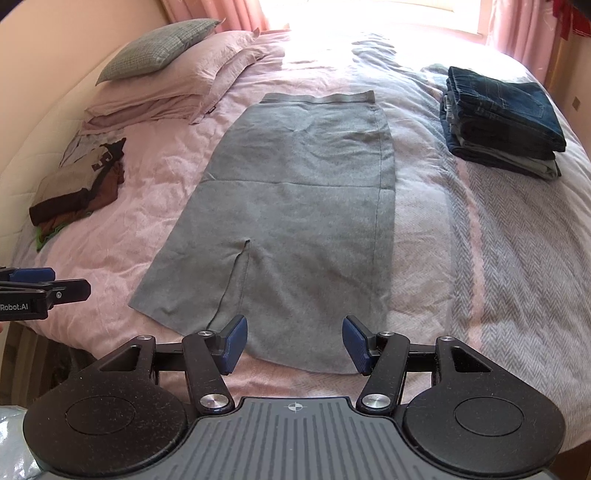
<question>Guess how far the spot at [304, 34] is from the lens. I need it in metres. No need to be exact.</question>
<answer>Approximately 0.97 m.</answer>
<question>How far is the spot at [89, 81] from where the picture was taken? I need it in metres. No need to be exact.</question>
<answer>0.94 m or so.</answer>
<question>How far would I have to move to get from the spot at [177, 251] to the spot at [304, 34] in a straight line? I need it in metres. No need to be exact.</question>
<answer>~1.14 m</answer>
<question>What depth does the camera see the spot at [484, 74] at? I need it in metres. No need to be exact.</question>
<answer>The depth is 0.63 m.</answer>
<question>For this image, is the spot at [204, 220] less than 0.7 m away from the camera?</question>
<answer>yes</answer>
